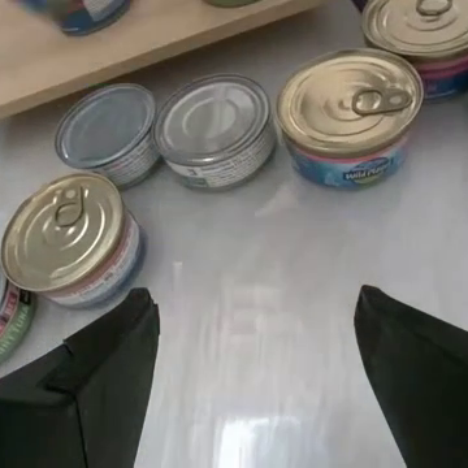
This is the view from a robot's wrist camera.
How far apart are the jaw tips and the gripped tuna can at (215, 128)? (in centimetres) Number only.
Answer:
21.2
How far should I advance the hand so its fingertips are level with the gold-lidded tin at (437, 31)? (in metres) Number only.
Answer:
0.200
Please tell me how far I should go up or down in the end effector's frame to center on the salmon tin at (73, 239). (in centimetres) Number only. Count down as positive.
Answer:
3.8
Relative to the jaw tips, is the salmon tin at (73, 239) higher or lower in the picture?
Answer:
higher
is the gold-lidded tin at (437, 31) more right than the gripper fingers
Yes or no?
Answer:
yes
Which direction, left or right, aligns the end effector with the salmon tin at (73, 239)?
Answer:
left
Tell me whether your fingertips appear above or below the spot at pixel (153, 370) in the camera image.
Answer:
above
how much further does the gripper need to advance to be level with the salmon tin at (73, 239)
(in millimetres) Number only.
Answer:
155
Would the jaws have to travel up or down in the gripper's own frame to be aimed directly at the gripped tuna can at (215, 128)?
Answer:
up
